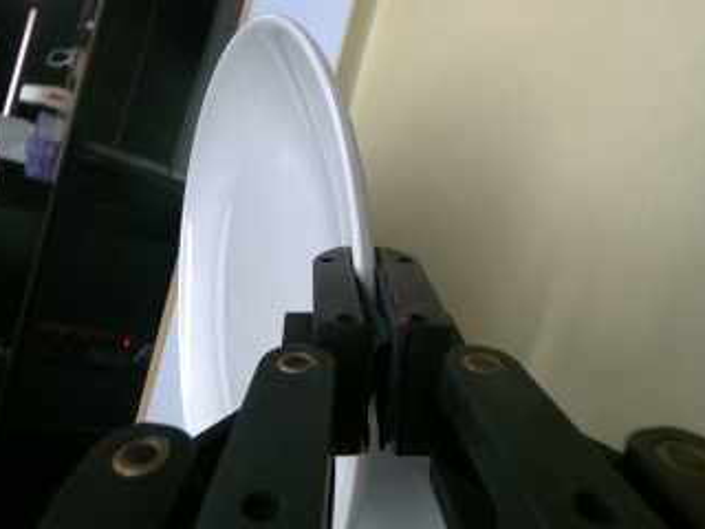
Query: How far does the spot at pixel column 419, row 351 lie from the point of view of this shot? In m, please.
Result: about 0.080 meters
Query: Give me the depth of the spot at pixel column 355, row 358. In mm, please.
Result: about 82 millimeters
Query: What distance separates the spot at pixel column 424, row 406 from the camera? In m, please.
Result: about 0.082 meters
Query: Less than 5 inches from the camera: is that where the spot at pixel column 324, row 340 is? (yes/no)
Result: yes
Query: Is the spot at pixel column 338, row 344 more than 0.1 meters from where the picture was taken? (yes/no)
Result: no
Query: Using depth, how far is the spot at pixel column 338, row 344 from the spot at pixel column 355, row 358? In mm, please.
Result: about 4 millimeters
